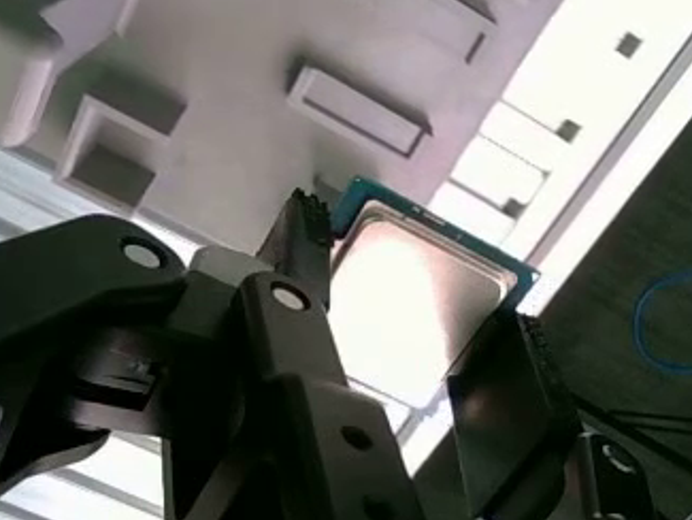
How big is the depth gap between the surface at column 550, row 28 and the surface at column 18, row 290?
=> The difference in camera distance, the surface at column 550, row 28 minus the surface at column 18, row 290, is 251 mm.
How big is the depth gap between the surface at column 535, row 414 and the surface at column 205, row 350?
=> The difference in camera distance, the surface at column 535, row 414 minus the surface at column 205, row 350, is 27 mm.
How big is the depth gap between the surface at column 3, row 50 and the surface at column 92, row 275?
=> The difference in camera distance, the surface at column 3, row 50 minus the surface at column 92, row 275, is 101 mm.
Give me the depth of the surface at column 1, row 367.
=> Looking through the camera, the surface at column 1, row 367 is about 86 mm away.
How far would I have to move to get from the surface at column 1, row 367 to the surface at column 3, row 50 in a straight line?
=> A straight line from the surface at column 1, row 367 to the surface at column 3, row 50 would be 137 mm long.
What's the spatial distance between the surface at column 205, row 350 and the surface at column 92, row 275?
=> The segment joining the surface at column 205, row 350 and the surface at column 92, row 275 has a length of 17 mm.
